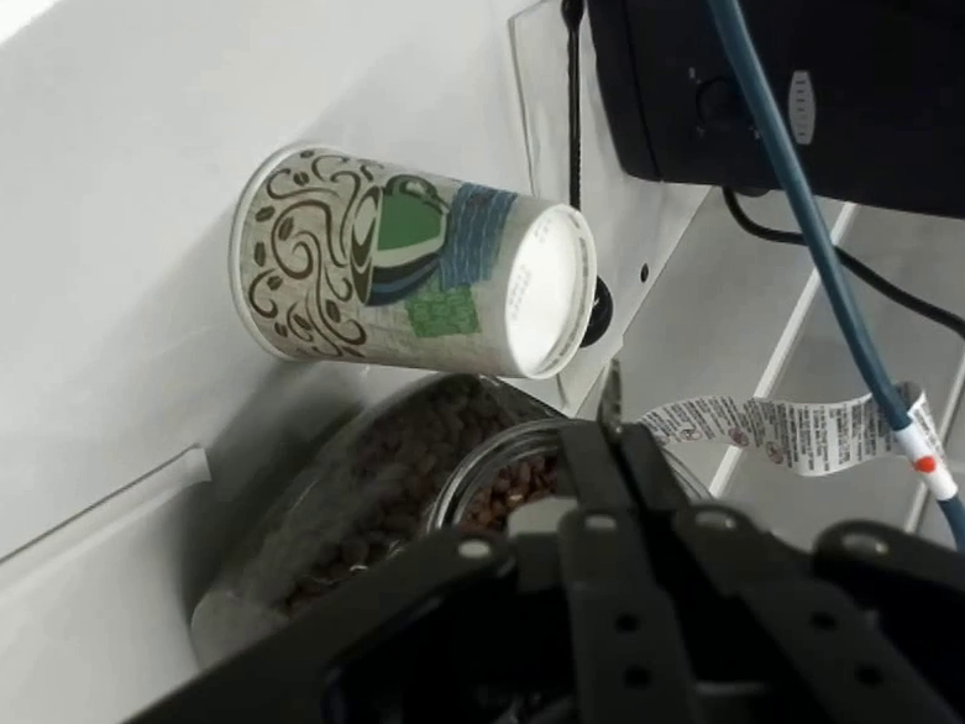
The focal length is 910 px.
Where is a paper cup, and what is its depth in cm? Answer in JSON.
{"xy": [403, 266], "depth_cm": 30.7}
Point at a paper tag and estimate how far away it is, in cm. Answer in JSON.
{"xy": [814, 439], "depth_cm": 41.2}
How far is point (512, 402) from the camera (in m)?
0.353
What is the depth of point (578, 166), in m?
0.524
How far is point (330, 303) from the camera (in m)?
0.325
